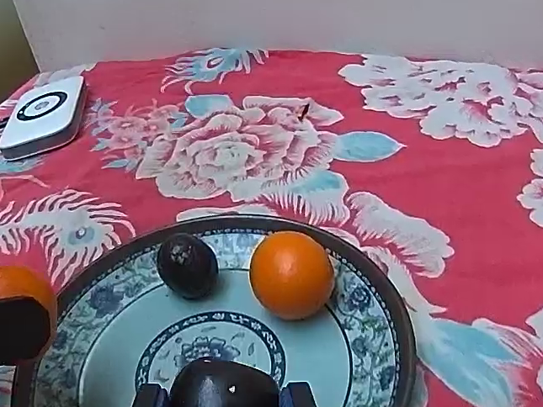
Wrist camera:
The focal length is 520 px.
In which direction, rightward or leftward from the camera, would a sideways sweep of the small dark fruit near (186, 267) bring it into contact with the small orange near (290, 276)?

Rightward

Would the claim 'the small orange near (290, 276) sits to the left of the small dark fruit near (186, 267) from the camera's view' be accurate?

No

